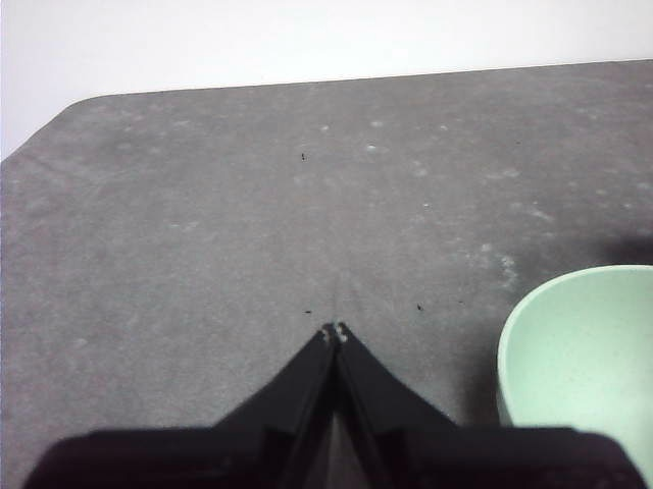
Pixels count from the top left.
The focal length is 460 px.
From the green bowl at column 583, row 357, how far is the point at column 146, row 414? Give it in cm. Answer in a sentence. In the real scene, the green bowl at column 583, row 357 and the point at column 146, row 414 are separated by 22.7 cm, point to point.
Looking at this photo, what's the depth of the point at column 146, row 414? Give it in cm. Answer in a sentence. The point at column 146, row 414 is at a depth of 25.4 cm.
Any idea how far the point at column 395, row 273 is from the point at column 171, row 26? Give it in cm. Answer in a sentence. Measured point to point, the point at column 395, row 273 and the point at column 171, row 26 are 56.4 cm apart.
I want the depth gap: how far behind the point at column 189, row 391 is the point at column 395, row 273? Give it in cm. Answer in a sentence. In this image, the point at column 395, row 273 is behind the point at column 189, row 391 by roughly 7.6 cm.
what is distance of the green bowl at column 583, row 357 to the camera
Give it in cm. Answer in a sentence. The depth of the green bowl at column 583, row 357 is 22.3 cm.
